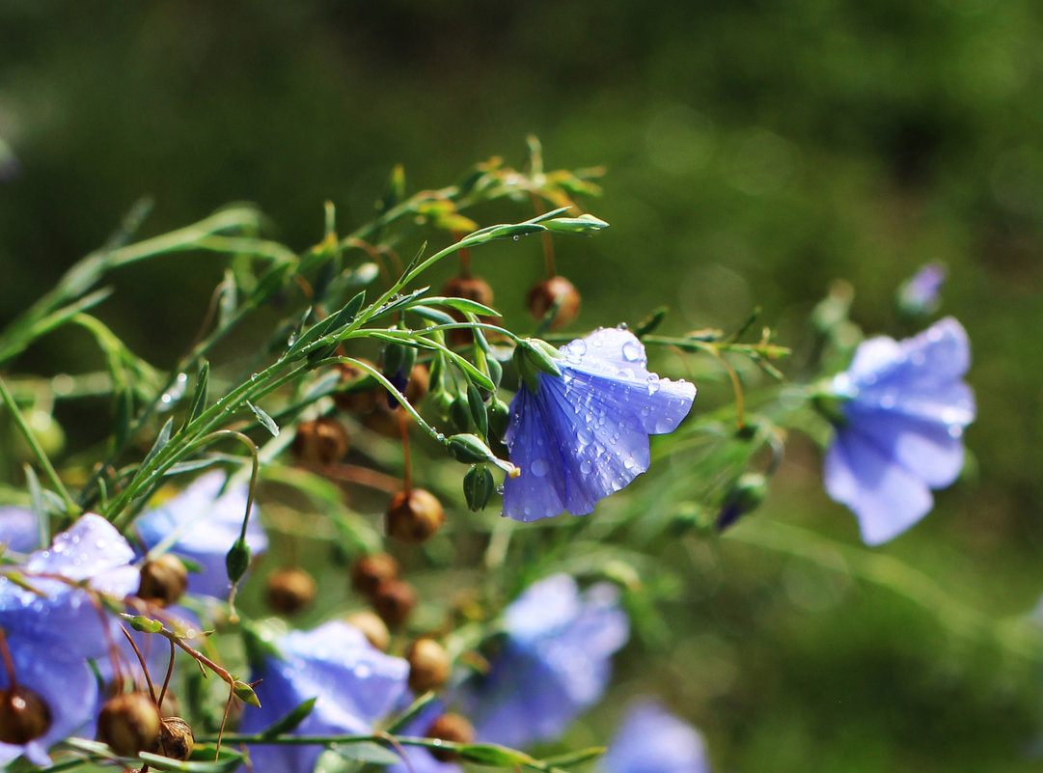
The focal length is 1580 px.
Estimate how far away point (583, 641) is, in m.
0.240
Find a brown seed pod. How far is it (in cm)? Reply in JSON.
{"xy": [471, 294], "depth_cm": 18.4}
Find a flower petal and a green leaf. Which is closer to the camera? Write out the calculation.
Flower petal: pixel (874, 488), depth: about 20.2 cm
Green leaf: pixel (493, 756), depth: about 16.0 cm
Compare the depths: 16.0 < 20.2
Closer to the camera: green leaf
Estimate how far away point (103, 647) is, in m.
0.151
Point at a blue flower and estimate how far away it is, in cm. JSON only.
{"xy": [900, 427], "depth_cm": 20.2}
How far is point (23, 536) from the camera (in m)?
0.188
